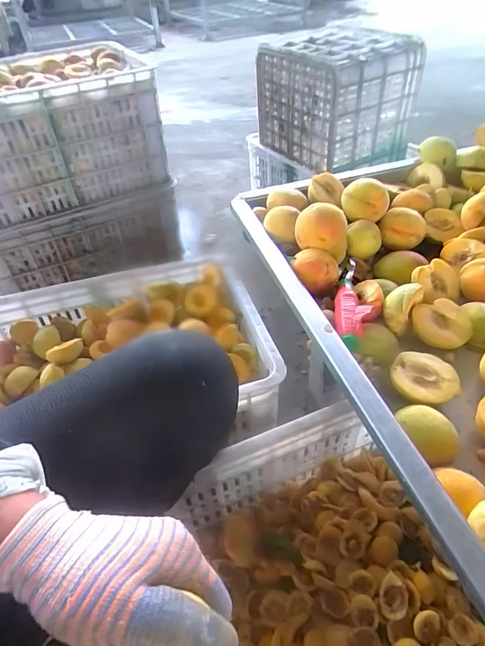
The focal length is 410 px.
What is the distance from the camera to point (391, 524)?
0.539 metres

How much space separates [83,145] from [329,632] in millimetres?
1027

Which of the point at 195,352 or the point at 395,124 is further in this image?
the point at 395,124

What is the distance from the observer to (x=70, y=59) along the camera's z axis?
3.612 ft

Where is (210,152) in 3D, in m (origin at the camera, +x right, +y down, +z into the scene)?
(-0.159, -0.852, 2.048)

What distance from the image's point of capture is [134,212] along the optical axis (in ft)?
3.561

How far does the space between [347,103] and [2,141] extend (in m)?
0.803

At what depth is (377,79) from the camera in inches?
41.23

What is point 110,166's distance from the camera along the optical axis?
100.7 cm

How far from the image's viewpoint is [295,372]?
3.190ft

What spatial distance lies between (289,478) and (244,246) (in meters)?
0.908

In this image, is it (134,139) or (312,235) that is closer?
(312,235)

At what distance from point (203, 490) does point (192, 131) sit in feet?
7.165

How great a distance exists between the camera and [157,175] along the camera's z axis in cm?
108.7

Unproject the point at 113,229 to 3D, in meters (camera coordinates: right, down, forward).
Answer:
(-0.341, -0.248, 1.090)

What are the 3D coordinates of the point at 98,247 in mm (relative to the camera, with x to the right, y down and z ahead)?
(-386, -204, 1101)

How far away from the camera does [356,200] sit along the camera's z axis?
0.573m

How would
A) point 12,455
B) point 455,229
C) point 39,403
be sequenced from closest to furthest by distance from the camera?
point 12,455
point 39,403
point 455,229

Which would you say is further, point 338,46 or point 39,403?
point 338,46

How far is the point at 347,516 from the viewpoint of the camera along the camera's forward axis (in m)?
0.555

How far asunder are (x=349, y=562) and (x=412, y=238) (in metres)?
0.439

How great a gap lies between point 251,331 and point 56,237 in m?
0.629

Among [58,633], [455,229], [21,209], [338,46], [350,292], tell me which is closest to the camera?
[58,633]
